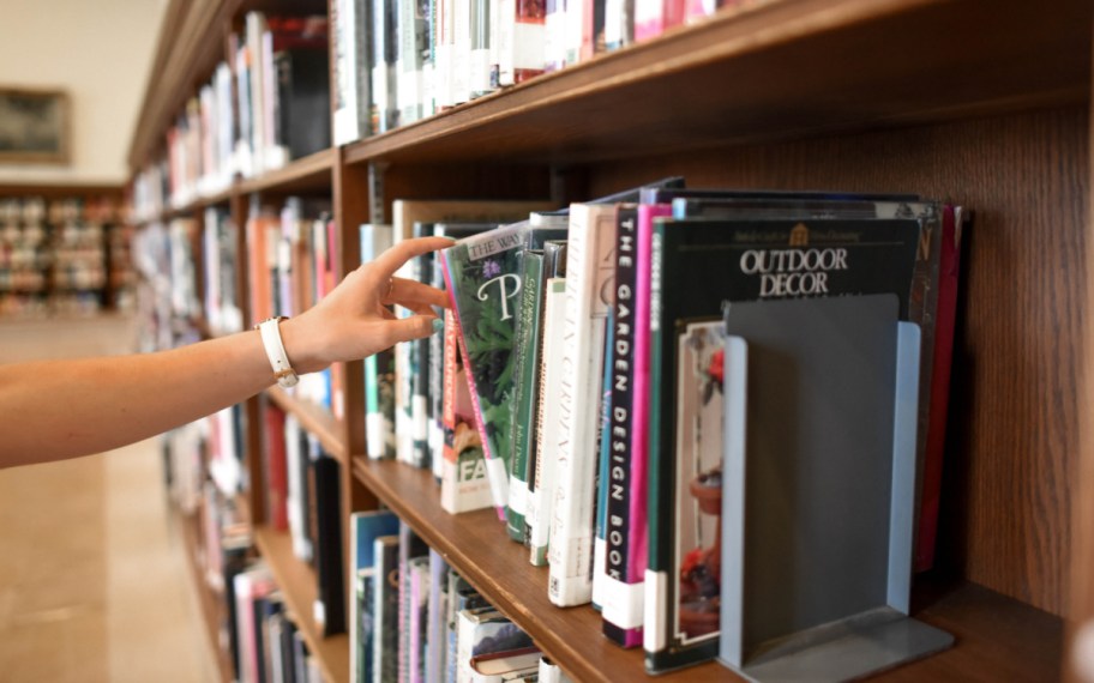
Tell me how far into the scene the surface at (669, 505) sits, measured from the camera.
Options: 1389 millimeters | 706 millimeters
706 millimeters
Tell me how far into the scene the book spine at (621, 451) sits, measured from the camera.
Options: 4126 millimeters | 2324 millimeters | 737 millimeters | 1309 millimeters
737 millimeters
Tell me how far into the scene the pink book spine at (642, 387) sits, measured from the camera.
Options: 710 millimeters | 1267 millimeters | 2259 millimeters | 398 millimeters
710 millimeters
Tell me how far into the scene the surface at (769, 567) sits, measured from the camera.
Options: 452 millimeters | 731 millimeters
731 millimeters
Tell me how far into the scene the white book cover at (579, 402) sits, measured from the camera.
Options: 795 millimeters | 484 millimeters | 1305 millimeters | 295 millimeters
795 millimeters
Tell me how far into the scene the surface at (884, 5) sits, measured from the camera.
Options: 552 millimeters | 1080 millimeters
552 millimeters
